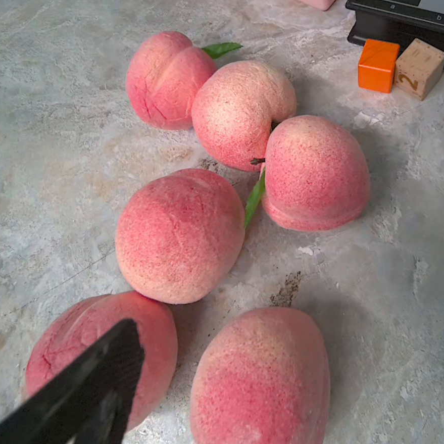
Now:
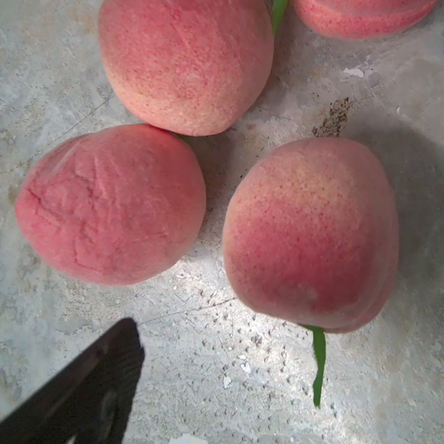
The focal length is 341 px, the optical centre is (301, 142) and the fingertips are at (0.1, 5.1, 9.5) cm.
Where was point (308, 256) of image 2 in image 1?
[257, 401]
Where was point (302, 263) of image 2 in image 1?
[251, 407]
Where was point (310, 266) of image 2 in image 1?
[257, 409]
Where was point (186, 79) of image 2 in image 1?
[176, 268]
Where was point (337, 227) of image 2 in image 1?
[279, 378]
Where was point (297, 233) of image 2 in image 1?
[251, 381]
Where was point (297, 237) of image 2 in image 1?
[250, 385]
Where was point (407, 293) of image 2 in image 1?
out of view
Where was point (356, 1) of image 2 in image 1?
[303, 214]
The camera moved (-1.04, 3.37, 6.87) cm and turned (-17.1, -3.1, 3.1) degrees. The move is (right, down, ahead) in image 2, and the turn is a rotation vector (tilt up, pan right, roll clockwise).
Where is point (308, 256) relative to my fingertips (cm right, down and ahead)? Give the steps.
Match in image 1: (257, 401)
Lens distortion: small, but non-square pixels can throw off triangulation
Depth by eye ~ 11.9 cm
Right of the camera ~ 0.2 cm
Down from the camera ~ 3.7 cm
From the fingertips = (right, down, depth) - fingertips = (0.2, 3.7, 11.9) - (0.1, 5.1, 9.5) = (0.1, -1.4, 2.4) cm
Between the fingers? no
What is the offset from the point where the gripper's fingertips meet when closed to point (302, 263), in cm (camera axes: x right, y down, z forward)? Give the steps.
Match in image 1: (251, 407)
Lens distortion: small, but non-square pixels can throw off triangulation
Depth by eye ~ 11.8 cm
Right of the camera ~ 0.0 cm
Down from the camera ~ 3.9 cm
From the fingertips = (right, down, depth) - fingertips = (0.0, 3.9, 11.8) - (0.1, 5.1, 9.5) = (-0.1, -1.2, 2.3) cm
Between the fingers? no
